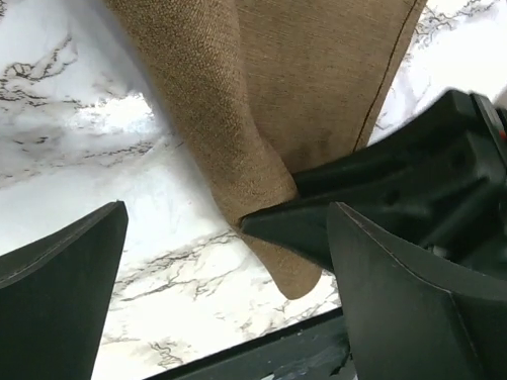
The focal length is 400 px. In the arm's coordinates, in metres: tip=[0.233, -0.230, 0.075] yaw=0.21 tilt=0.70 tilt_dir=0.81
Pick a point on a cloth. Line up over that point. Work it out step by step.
Cloth: at (270, 24)
Going straight down, the gripper lands at: (155, 151)
Offset right in the image ≈ 0.067 m
Offset up in the image ≈ 0.053 m
Image right, in the arm's axes = (cos(yaw), sin(yaw)) = (cos(0.21), sin(0.21)) = (0.978, 0.208)
Image up, in the arm's axes = (-sin(yaw), cos(yaw)) = (-0.208, 0.978)
Move = offset right × image right + offset up × image up = 0.067 × (0.978, 0.208) + 0.053 × (-0.208, 0.978) = (0.055, 0.066) m
Target = tip + move = (0.233, -0.230) + (0.055, 0.066) = (0.288, -0.164) m
Length of the move = √(0.055² + 0.066²) = 0.086 m
Lined up to begin with (within 0.02 m)? 0.086 ≥ 0.02, so no
